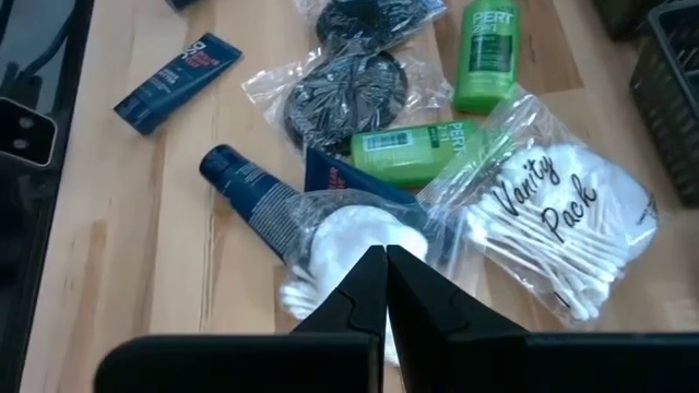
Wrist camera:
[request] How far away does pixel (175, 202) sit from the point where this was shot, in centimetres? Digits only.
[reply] 26.1
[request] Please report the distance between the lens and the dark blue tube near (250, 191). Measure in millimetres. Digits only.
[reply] 228
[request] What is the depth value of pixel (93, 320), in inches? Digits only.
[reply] 9.6
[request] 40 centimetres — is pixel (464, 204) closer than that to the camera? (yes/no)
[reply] yes
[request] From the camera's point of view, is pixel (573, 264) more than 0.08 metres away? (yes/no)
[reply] yes
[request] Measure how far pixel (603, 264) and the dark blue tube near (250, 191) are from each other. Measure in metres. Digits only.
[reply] 0.202
